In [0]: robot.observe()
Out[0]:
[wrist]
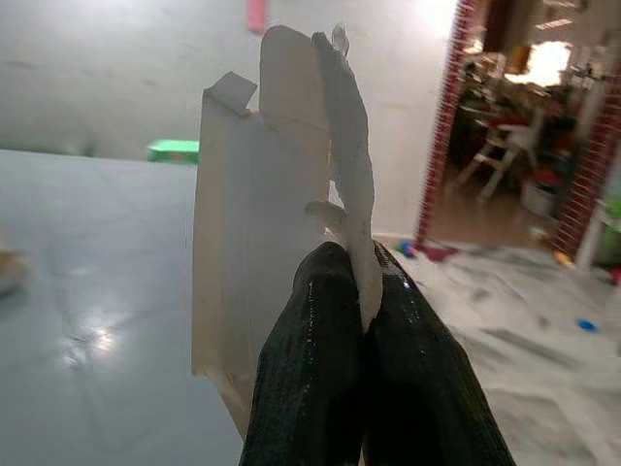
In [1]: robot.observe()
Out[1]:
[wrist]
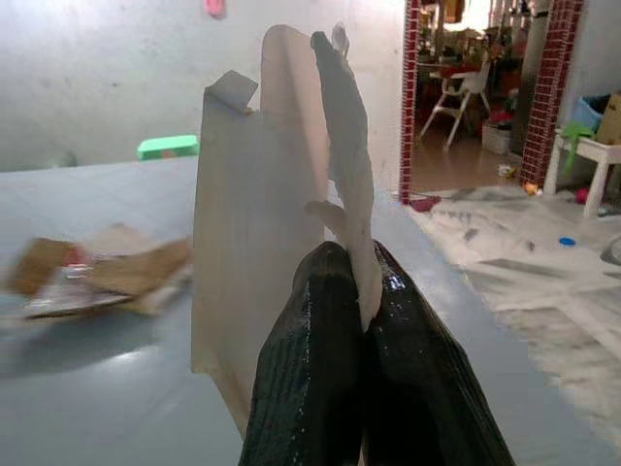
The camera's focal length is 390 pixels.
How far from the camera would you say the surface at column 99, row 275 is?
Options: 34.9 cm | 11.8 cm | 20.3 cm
34.9 cm

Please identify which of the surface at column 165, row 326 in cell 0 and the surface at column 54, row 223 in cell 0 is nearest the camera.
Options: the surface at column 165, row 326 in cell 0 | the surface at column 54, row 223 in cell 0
the surface at column 165, row 326 in cell 0

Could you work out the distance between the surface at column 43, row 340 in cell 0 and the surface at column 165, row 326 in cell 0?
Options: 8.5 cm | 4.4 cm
8.5 cm

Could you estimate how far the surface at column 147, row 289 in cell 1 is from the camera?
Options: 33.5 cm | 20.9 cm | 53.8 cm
33.5 cm

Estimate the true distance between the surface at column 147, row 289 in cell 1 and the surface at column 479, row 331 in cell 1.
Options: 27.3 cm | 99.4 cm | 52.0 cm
27.3 cm

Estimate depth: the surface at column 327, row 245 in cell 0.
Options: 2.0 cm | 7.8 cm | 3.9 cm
7.8 cm

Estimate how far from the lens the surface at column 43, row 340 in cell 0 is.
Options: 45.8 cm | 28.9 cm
28.9 cm

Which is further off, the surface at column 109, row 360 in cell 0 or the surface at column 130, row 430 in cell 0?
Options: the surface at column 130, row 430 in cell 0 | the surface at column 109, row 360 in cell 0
the surface at column 109, row 360 in cell 0

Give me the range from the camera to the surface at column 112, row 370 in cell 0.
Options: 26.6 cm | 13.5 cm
26.6 cm

